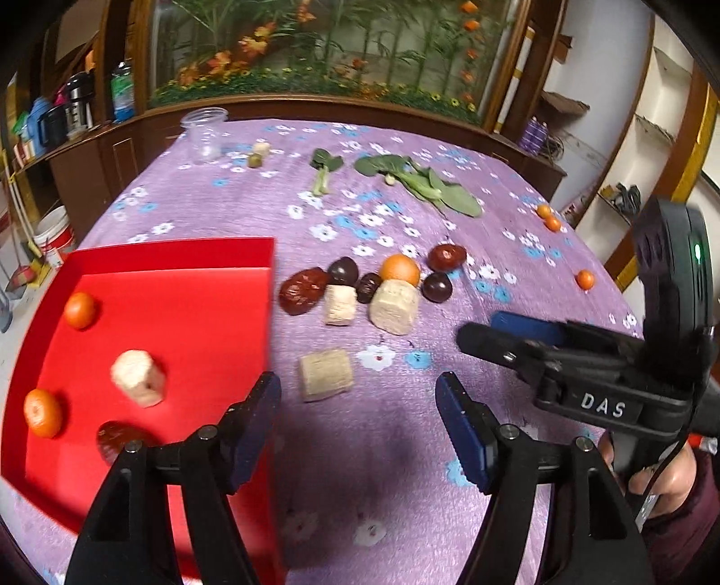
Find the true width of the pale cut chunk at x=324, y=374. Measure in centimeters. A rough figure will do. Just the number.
3
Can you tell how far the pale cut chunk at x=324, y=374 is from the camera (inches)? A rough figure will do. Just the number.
6
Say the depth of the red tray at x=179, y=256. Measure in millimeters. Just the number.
203
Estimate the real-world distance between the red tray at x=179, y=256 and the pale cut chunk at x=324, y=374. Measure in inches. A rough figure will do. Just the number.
7
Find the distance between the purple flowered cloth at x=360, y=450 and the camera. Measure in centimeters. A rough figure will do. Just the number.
15
